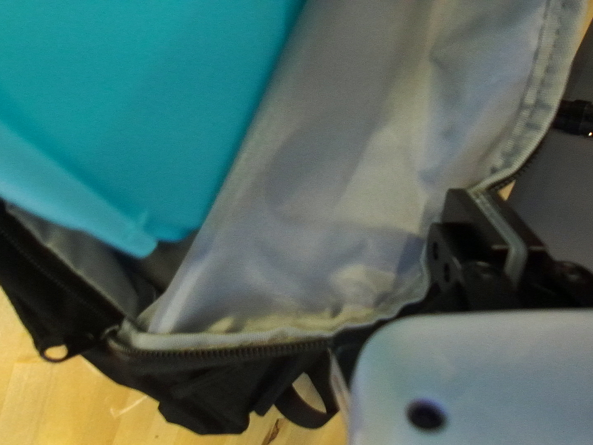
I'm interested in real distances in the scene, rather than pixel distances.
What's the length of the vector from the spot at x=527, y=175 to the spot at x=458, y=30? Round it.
62 centimetres
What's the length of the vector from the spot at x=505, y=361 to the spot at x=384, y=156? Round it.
10 centimetres
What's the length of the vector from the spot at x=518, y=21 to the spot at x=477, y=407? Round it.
14 centimetres
